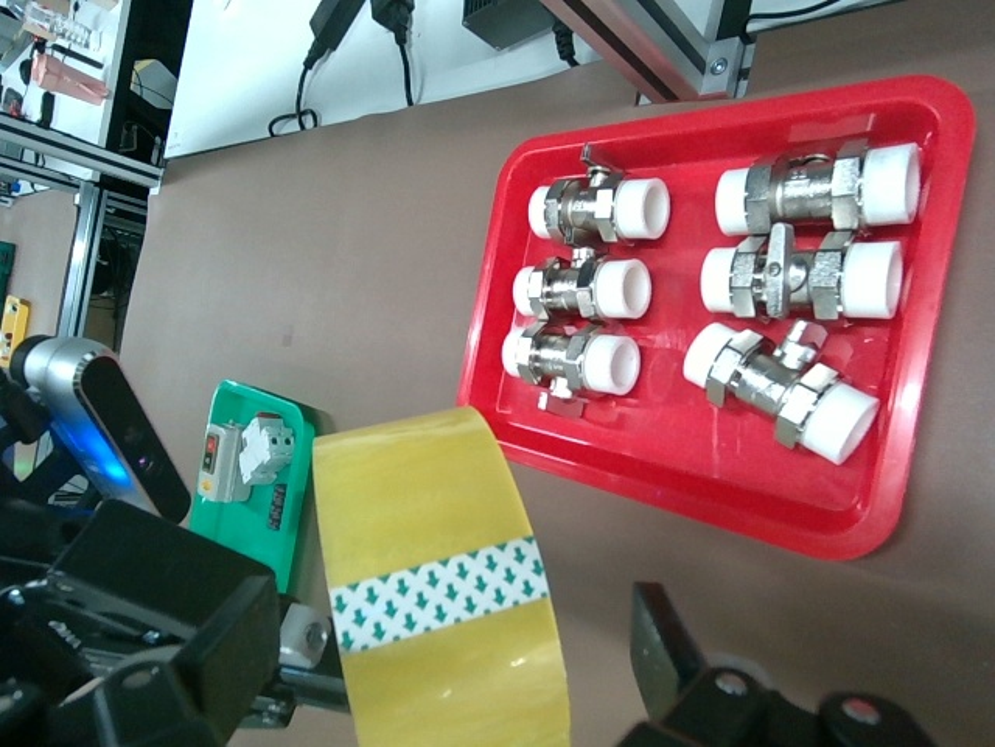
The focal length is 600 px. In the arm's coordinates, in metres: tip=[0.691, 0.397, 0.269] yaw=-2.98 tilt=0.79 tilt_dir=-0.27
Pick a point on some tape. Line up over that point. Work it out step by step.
Tape: at (446, 638)
Where the gripper would land: (461, 595)
Error right in the image ≈ 0.013 m (measured in the arm's xy plane; from this camera angle, the point appears left of the landing spot)
Error up in the image ≈ -0.006 m
Image right, in the arm's axes = (cos(yaw), sin(yaw)) = (cos(-2.98), sin(-2.98)) = (-0.987, -0.161)
Image up, in the arm's axes = (-sin(yaw), cos(yaw)) = (0.161, -0.987)
Move = error right × image right + error up × image up = 0.013 × (-0.987, -0.161) + (-0.006) × (0.161, -0.987) = (-0.014, 0.004) m
Target = tip + move = (0.691, 0.397) + (-0.014, 0.004) = (0.677, 0.401) m
Distance to move = √((-0.014)² + 0.004²) = 0.015 m
Already lined up (within 0.02 m)? 0.015 < 0.02, so yes
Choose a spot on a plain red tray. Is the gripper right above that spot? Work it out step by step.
Plain red tray: at (658, 447)
Where the gripper would land: (461, 595)
Error right in the image ≈ -0.077 m (measured in the arm's xy plane; from this camera angle, the point appears right of the landing spot)
Error up in the image ≈ 0.055 m
Image right, in the arm's axes = (cos(yaw), sin(yaw)) = (cos(-2.98), sin(-2.98)) = (-0.987, -0.161)
Image up, in the arm's axes = (-sin(yaw), cos(yaw)) = (0.161, -0.987)
Move = error right × image right + error up × image up = -0.077 × (-0.987, -0.161) + 0.055 × (0.161, -0.987) = (0.085, -0.042) m
Target = tip + move = (0.691, 0.397) + (0.085, -0.042) = (0.776, 0.355) m
Distance to move = √(0.085² + (-0.042)²) = 0.095 m
Lined up (within 0.02 m)? 0.095 ≥ 0.02, so no
